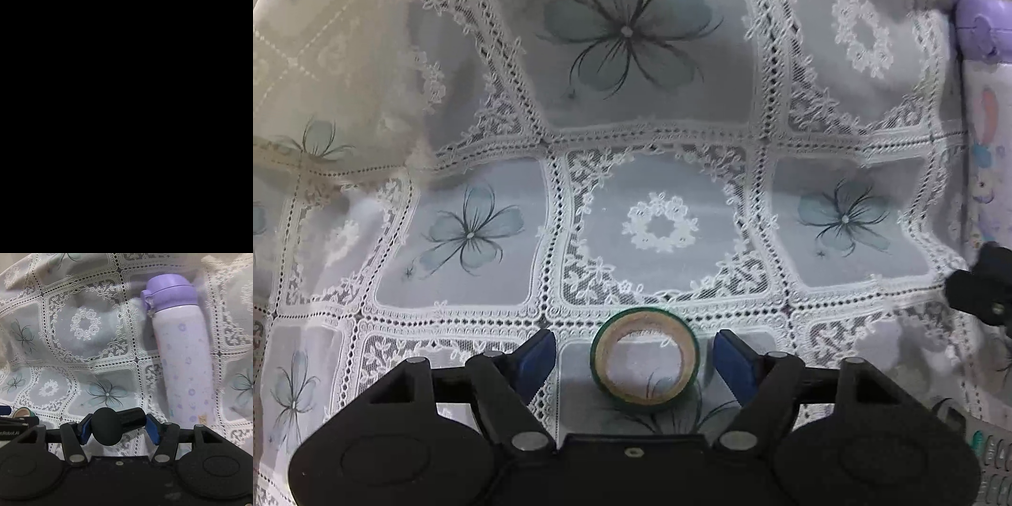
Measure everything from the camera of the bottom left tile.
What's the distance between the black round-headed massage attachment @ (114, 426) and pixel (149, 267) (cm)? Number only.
17.7

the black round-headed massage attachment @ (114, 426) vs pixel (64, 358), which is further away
pixel (64, 358)

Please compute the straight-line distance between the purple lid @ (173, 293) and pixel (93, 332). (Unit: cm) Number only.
11.4

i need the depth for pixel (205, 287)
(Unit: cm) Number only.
13.7

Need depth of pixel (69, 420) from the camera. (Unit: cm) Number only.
21.1

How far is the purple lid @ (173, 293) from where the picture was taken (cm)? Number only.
12.4

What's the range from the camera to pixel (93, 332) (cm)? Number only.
18.7

